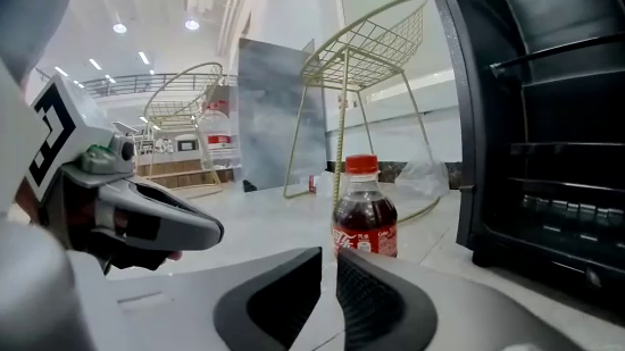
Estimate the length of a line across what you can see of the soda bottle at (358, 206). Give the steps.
Actual span ≈ 5.0 cm
Opposite edges: (336, 206), (394, 206)
Apparent span = 394 - 336 = 58 px
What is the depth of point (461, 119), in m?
0.185
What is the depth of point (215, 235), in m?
0.122
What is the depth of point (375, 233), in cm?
12.8
